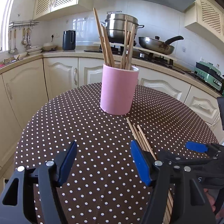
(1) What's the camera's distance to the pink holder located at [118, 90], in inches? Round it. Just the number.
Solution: 9
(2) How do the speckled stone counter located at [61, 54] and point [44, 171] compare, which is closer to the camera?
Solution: point [44, 171]
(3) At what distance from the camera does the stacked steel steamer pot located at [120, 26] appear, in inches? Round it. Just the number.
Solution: 25
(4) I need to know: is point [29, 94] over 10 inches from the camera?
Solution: Yes.
